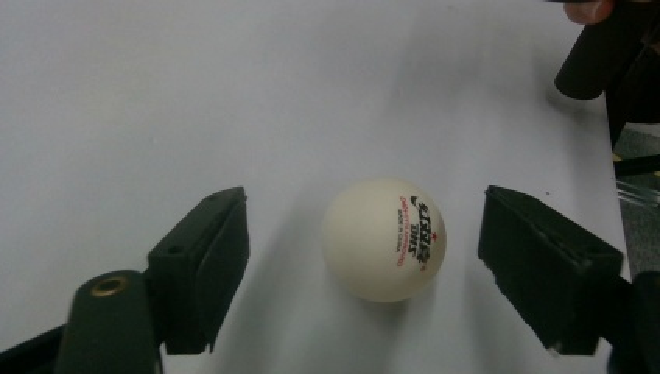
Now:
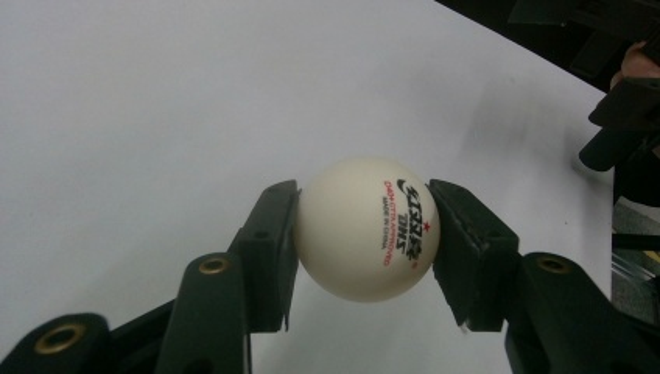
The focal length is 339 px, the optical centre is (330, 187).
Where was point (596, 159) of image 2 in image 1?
[580, 84]
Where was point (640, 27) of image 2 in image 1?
moved
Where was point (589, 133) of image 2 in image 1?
[564, 51]
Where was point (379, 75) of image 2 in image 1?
[264, 32]
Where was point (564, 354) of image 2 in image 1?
on the gripper
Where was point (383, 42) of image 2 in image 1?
out of view
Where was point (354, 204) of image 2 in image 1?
moved
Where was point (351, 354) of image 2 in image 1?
out of view
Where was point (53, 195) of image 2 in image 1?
out of view
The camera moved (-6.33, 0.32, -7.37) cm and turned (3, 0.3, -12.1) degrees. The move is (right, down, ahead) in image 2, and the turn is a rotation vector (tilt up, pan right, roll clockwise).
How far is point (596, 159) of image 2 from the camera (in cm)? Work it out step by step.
Same point in image 1: (580, 84)
Lens distortion: small
Without the rotation = (580, 84) rotated by (-3, -0.3, 12.1) degrees = (589, 157)
Disparity in x = 589 - 596 = -7 px, too small to triangulate
Depth: about 26.8 cm
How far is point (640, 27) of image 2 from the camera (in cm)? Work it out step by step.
Same point in image 1: it moved, so can't triangulate
Depth: about 20.1 cm
